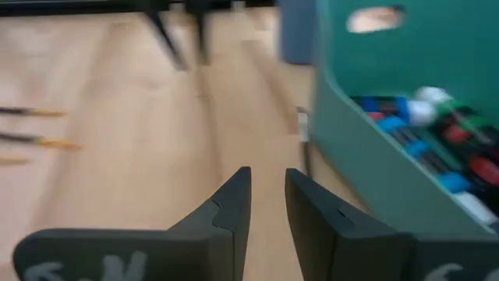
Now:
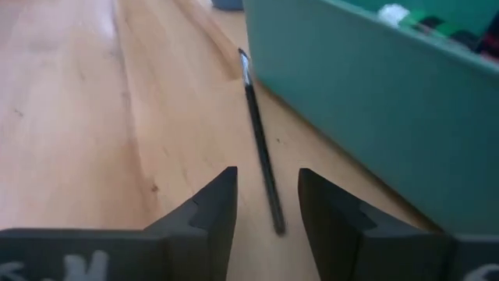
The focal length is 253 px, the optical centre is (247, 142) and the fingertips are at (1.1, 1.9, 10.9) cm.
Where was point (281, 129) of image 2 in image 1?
[326, 182]
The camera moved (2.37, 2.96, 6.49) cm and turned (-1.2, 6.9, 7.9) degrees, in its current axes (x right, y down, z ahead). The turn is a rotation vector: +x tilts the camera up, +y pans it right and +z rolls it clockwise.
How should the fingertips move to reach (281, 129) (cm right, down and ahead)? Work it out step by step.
Match in image 1: (326, 182)
Lens distortion: small
With the camera's turn undone = (326, 182) rotated by (1.2, -6.9, -7.9) degrees = (298, 167)
Parallax in y = 167 - 129 = 38 px
Pixels from centre = 167 - 142 = 25 px
Depth = (focal length * move down - pixels from centre * move ahead) / parallax = (253 * 2.96 - 25 * 6.49) / 38 = (748.88 - 162.25) / 38 = 586.63 / 38 = 15.4 cm
Right of the camera = (x - centre x) * depth / focal length = (281 - 247) * 15.4 / 253 = 2.1 cm
Down from the camera = (y - centre y) * depth / focal length = (129 - 142) * 15.4 / 253 = -0.8 cm
Offset = (right, down, depth) - fingertips = (2.1, -0.8, 15.4) - (1.1, 1.9, 10.9) = (1.0, -2.7, 4.5) cm
Between the fingers? no
